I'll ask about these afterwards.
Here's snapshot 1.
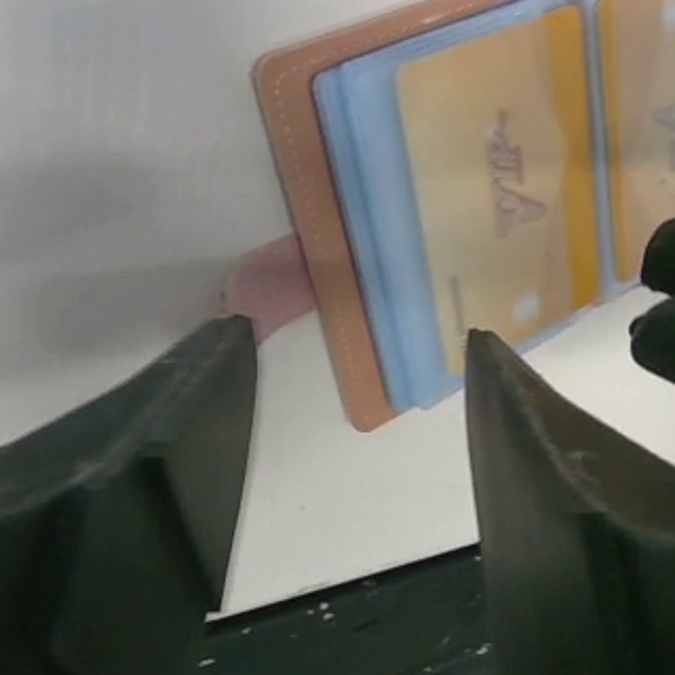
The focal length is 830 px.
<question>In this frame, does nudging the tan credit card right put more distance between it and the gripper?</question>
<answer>yep</answer>
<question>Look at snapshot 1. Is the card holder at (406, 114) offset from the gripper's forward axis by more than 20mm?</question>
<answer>nope</answer>
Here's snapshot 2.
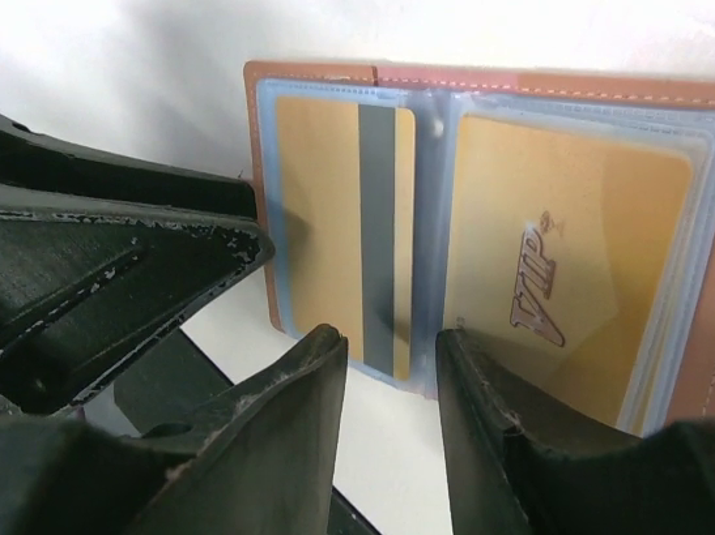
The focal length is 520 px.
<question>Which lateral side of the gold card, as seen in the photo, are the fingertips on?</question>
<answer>left</answer>
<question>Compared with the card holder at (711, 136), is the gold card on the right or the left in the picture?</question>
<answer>left</answer>
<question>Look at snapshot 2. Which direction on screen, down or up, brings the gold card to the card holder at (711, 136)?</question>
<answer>up</answer>
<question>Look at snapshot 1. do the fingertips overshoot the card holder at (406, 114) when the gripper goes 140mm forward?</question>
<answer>yep</answer>
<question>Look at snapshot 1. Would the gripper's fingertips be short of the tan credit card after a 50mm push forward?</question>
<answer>yep</answer>
